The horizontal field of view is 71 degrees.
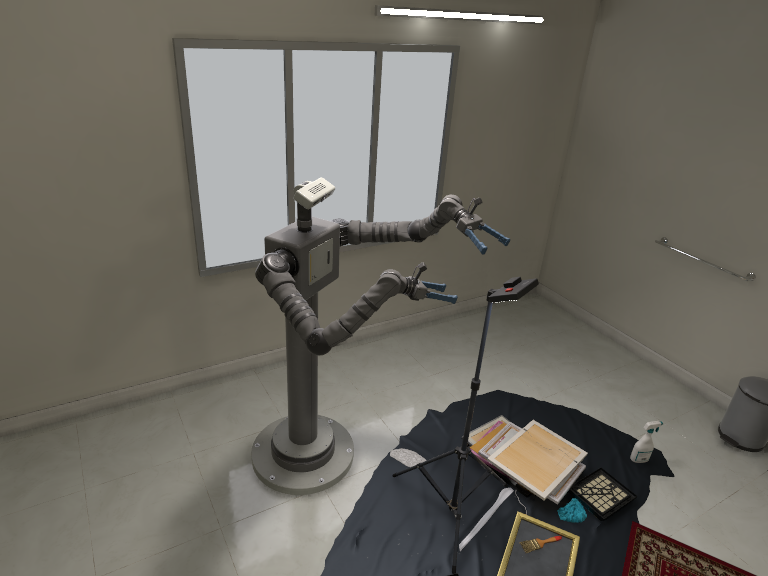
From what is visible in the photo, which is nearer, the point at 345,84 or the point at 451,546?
the point at 451,546

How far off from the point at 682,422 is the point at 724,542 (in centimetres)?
86.6

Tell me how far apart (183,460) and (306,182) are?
1.635m

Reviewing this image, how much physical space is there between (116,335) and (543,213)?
3.189 metres

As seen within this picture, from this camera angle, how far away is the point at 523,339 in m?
4.027

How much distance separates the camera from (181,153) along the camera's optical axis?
271.0 cm

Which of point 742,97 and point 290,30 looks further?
point 742,97

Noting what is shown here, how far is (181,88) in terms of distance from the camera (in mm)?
2548

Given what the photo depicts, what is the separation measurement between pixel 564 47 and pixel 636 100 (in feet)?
1.984

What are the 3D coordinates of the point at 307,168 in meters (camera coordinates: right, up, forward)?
(-0.439, 0.685, 3.085)

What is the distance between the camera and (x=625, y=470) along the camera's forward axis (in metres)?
2.926

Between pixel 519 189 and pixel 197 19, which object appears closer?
pixel 197 19

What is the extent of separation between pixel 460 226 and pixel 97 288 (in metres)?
1.944

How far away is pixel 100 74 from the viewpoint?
238.9cm

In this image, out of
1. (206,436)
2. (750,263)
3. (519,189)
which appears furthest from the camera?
(519,189)

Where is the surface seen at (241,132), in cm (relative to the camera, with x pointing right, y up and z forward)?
(-74.3, 81.1, 280.4)

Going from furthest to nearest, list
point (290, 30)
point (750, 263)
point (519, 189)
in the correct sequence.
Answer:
1. point (519, 189)
2. point (750, 263)
3. point (290, 30)

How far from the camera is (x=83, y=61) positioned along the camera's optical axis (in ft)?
7.666

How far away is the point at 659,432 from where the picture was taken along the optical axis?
321.8 centimetres

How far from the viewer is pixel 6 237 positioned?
2.481 m

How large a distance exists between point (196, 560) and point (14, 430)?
4.484 feet

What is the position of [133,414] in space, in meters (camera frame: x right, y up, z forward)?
(-1.432, -0.723, 3.074)

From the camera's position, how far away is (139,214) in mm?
2737
